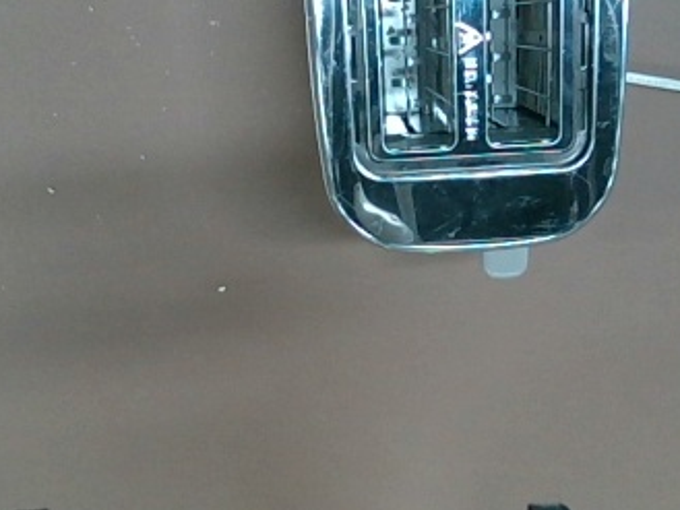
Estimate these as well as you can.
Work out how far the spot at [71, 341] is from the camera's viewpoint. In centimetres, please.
61.8
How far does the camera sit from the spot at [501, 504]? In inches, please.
25.8
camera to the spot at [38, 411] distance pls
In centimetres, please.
63.5
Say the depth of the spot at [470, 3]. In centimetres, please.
37.6
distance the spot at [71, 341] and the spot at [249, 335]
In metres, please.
0.137
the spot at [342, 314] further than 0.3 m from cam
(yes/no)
yes
